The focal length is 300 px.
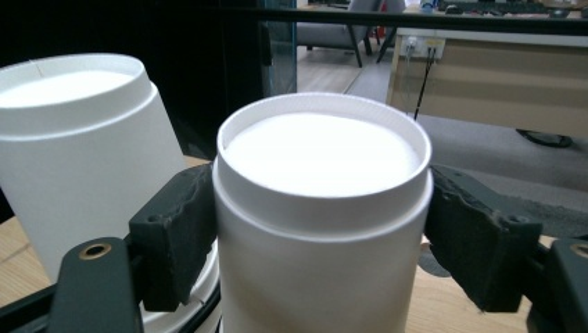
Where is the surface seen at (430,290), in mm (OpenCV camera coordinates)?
(144, 128, 312)

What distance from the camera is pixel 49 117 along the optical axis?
101 mm

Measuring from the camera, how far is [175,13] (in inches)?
49.61

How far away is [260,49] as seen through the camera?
1.36 m

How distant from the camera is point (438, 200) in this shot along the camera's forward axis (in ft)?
0.28

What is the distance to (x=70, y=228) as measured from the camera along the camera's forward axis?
121mm

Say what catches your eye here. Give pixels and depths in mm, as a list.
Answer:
- top white foam cup [322, 208]: 65 mm

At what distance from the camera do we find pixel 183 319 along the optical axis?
0.16 meters

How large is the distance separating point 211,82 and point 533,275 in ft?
4.71

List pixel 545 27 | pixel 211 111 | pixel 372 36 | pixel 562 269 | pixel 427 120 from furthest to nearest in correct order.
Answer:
pixel 372 36 > pixel 427 120 > pixel 211 111 > pixel 545 27 > pixel 562 269

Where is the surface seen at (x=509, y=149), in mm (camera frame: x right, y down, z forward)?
(1251, -105, 1720)

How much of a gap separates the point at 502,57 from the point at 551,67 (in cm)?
15.8

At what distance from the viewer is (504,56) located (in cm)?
113.7

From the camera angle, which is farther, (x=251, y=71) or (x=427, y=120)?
(x=427, y=120)

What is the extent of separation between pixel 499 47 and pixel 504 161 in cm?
74.0

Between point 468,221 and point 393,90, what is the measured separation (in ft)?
4.72

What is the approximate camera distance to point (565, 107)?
1.13 metres
